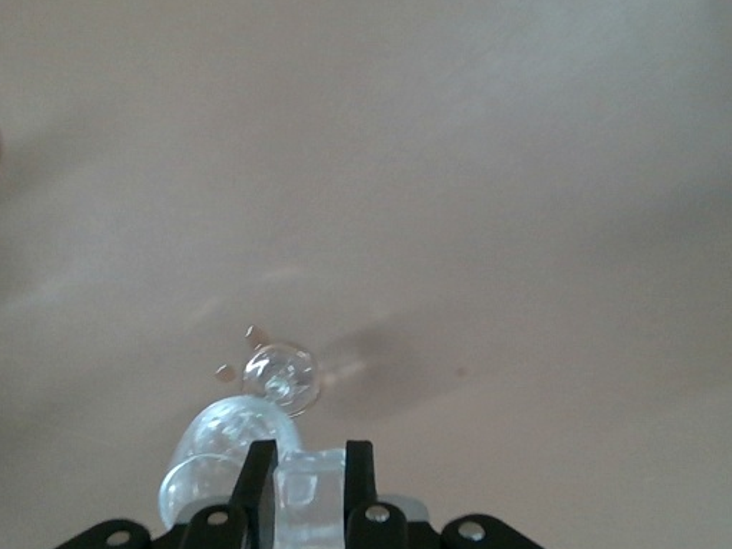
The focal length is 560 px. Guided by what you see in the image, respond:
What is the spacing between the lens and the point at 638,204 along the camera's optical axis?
1.493 feet

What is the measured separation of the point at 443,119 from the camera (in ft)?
1.482

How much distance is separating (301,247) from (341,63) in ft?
0.507

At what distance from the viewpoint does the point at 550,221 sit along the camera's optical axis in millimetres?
461

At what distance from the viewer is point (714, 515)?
1.634 ft

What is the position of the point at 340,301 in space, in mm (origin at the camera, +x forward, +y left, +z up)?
(482, 23, -23)

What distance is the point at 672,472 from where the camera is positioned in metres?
0.493

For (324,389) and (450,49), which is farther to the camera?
(324,389)

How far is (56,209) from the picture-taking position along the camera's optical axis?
48.0 centimetres

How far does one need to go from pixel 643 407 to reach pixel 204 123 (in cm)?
44.8

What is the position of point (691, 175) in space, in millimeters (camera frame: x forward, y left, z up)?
(449, -261, 79)

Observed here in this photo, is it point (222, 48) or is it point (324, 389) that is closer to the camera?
point (222, 48)

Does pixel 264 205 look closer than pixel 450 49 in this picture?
No

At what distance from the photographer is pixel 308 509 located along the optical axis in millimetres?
163

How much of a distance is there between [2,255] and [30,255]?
0.091ft

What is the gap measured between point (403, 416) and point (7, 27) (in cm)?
47.8

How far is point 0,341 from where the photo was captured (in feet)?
1.653

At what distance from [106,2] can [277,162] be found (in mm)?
194

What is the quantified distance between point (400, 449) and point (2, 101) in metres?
0.466

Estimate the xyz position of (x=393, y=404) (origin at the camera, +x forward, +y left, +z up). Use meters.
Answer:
(0.495, -0.024, -0.116)

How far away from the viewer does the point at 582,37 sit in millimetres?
436
